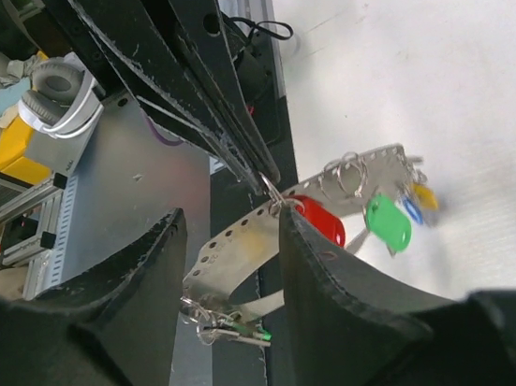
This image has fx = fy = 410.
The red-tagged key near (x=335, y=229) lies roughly 8.6 cm from the fingertips.
